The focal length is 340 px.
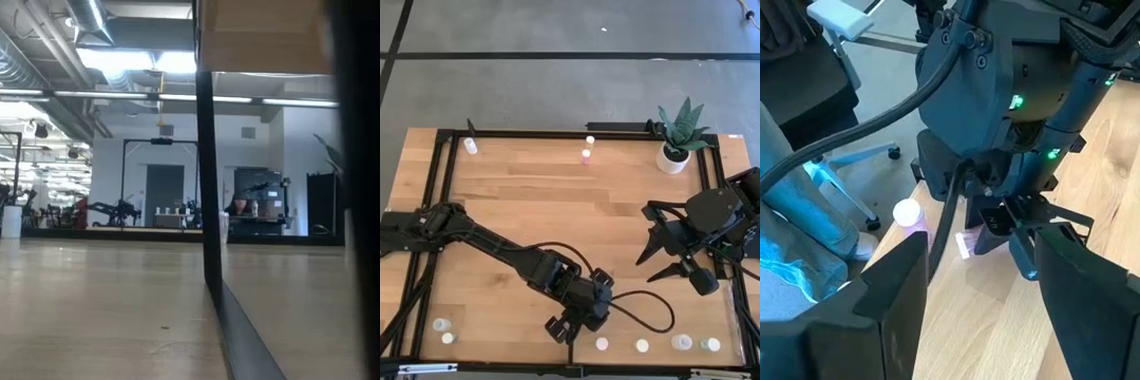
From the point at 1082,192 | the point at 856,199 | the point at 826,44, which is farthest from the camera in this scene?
the point at 856,199

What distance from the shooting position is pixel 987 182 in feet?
0.823

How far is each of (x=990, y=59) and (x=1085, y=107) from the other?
0.096 meters

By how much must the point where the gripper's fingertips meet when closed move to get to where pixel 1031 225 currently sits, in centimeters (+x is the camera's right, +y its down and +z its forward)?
(4.8, 0.9, 14.0)

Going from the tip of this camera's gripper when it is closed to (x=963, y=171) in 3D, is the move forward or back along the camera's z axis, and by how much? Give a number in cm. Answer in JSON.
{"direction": "forward", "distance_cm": 12.1}

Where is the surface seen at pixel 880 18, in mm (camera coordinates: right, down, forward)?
(-514, -1276, 2494)

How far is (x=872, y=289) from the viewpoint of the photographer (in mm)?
67

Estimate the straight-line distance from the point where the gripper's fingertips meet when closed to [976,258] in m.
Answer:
0.246

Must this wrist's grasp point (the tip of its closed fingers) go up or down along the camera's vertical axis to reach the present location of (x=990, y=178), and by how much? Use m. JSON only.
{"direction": "up", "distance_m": 0.025}

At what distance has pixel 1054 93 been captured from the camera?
0.606 feet

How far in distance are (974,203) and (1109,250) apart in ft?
0.868

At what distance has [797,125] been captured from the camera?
1.071 metres

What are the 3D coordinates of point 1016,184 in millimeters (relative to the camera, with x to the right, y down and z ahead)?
(51, -5, 261)

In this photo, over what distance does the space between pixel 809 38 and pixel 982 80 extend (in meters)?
1.317

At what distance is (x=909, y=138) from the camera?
1.771 m

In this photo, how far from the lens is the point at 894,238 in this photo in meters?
0.374

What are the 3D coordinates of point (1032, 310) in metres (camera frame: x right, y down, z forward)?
(0.077, 0.112, 0.312)

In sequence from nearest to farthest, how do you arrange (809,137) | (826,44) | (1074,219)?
(1074,219) → (809,137) → (826,44)

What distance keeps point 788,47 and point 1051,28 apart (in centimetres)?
130.2

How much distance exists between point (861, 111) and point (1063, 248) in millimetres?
2015

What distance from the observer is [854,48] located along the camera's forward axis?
2344 millimetres

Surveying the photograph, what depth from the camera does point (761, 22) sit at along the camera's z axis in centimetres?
114.9

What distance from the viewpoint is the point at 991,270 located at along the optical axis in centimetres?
33.9

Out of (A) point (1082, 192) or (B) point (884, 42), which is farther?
(B) point (884, 42)

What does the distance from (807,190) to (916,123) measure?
2.788ft

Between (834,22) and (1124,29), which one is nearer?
(1124,29)

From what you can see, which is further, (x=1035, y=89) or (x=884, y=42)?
(x=884, y=42)
